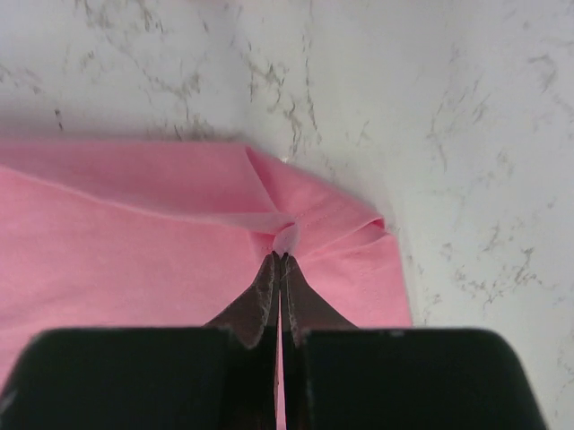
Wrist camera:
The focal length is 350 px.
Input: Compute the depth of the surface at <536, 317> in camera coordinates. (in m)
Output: ~0.23 meters.
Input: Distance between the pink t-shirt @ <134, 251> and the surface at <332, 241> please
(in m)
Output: ~0.10 meters.
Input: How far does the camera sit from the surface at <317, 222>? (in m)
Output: ~0.18 meters.
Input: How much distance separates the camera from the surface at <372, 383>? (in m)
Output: ~0.03 meters.
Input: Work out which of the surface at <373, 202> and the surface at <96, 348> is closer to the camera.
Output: The surface at <96, 348>.
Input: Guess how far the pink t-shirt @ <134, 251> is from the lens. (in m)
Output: ~0.18 meters.
